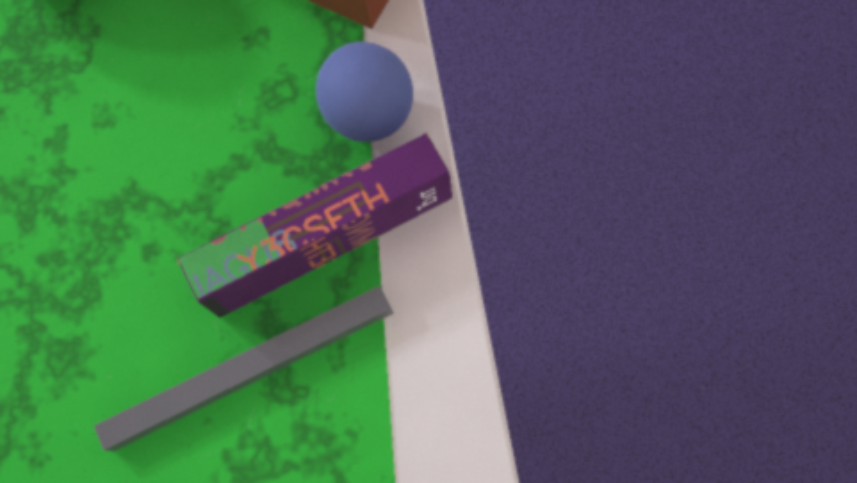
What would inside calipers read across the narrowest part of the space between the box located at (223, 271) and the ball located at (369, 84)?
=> 13 millimetres
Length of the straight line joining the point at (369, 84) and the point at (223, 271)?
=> 98 millimetres
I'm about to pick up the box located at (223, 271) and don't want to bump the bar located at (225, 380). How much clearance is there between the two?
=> 21 millimetres
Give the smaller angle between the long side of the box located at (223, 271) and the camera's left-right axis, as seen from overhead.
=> 28 degrees
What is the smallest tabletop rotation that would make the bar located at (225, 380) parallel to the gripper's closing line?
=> 25 degrees
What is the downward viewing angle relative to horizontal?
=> 71 degrees
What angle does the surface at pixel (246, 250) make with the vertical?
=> 90 degrees
